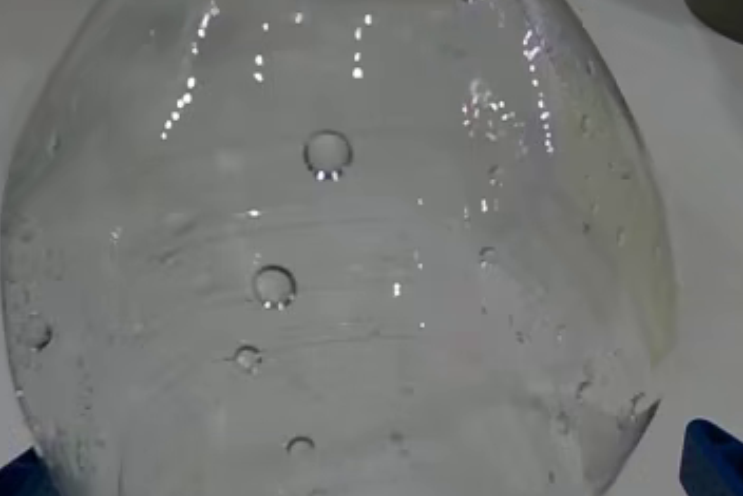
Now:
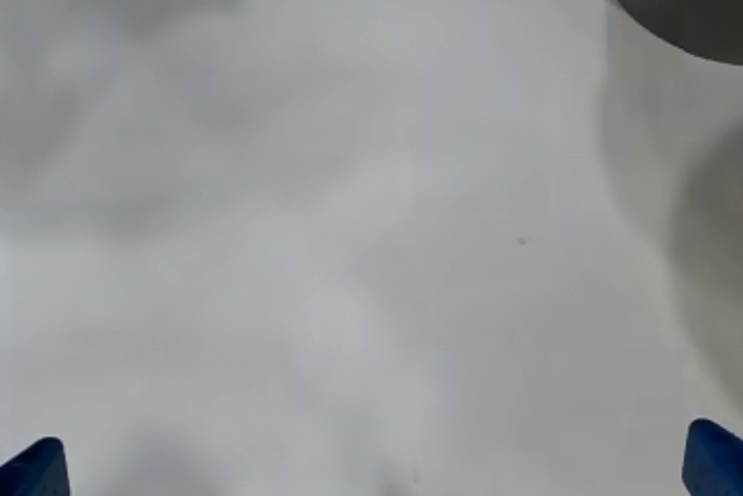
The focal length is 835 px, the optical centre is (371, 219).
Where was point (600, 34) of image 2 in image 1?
[701, 53]
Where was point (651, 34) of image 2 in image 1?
out of view
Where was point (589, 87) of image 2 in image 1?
[708, 89]
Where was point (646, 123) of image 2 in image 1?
out of view
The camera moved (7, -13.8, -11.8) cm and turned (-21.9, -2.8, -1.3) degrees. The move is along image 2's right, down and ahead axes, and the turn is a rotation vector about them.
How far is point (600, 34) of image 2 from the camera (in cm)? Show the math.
In image 1: (701, 53)
Lens distortion: small
Without the rotation = (701, 53) rotated by (21.9, 2.8, 1.3) degrees = (820, -325)
Parallax in y = -325 - 34 = -359 px
Pixels from centre = -325 - 219 = -544 px
Depth = (focal length * move down - pixels from centre * move ahead) / parallax = (835 * (-13.8) - (-544) * (-11.8)) / (-359) = (-11523 - 6419.2) / (-359) = -17942.2 / (-359) = 50.0 cm
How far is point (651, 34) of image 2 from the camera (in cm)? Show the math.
In image 1: out of view, so can't triangulate
Depth by eye: about 50.0 cm
